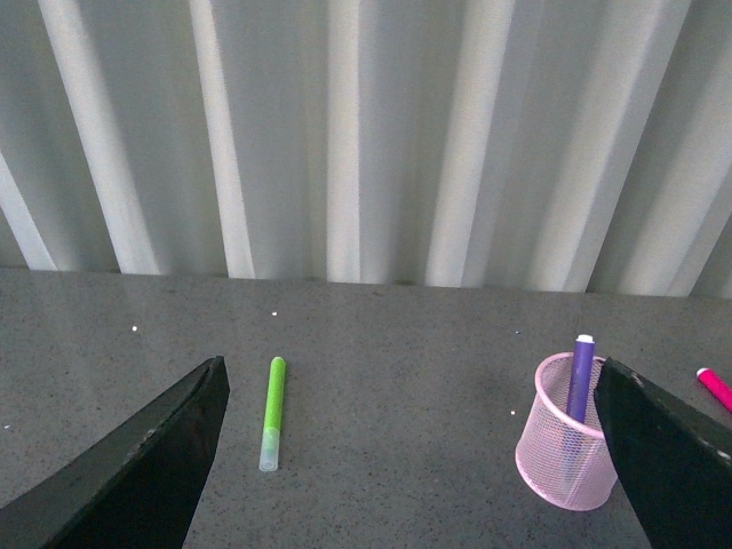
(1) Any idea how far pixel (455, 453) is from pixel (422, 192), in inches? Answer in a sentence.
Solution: That's roughly 13.7 inches.
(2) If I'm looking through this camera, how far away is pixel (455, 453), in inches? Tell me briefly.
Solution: Around 16.6 inches.
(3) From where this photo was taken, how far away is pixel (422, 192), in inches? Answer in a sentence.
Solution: I'd estimate 24.7 inches.
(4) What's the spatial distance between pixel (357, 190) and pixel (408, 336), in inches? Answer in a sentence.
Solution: I get 7.7 inches.
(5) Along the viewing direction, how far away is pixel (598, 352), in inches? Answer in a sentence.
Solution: I'd estimate 22.0 inches.
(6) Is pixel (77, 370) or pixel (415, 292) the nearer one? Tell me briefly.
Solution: pixel (77, 370)
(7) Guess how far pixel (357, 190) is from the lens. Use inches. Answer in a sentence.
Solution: I'd say 22.8 inches.
